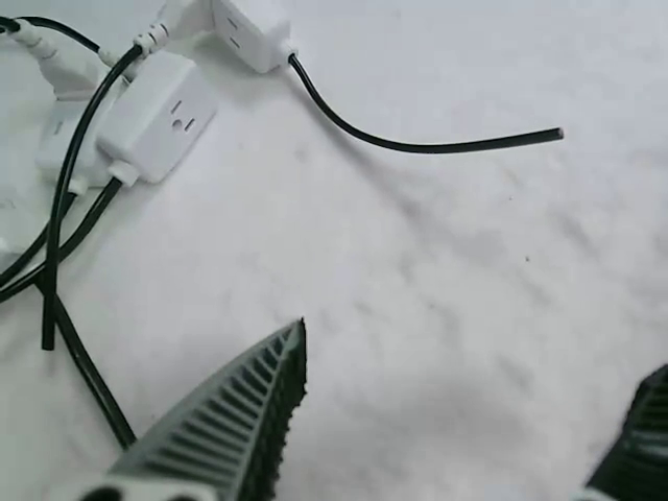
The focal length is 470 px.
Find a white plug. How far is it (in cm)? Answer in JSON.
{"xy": [168, 104], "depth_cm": 18.9}
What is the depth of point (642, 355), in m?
0.157
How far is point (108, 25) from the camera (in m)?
0.236
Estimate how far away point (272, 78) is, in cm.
20.9
